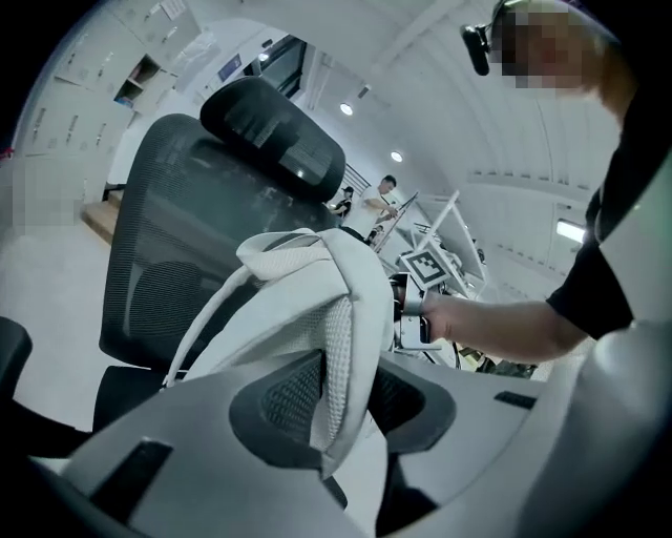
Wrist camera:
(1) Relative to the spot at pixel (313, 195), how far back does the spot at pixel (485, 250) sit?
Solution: Close to 244 cm.
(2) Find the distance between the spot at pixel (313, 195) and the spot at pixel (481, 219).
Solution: Approximately 348 cm.
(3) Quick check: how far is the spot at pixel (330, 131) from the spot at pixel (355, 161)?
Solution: 171 cm
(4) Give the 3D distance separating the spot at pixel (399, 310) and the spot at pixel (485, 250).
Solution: About 421 cm apart.
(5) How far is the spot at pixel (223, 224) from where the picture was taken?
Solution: The spot at pixel (223, 224) sits about 29 cm away.
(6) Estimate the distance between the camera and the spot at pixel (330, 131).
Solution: It's about 554 cm away.
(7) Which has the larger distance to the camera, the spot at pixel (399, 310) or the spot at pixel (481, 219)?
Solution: The spot at pixel (481, 219) is further away.
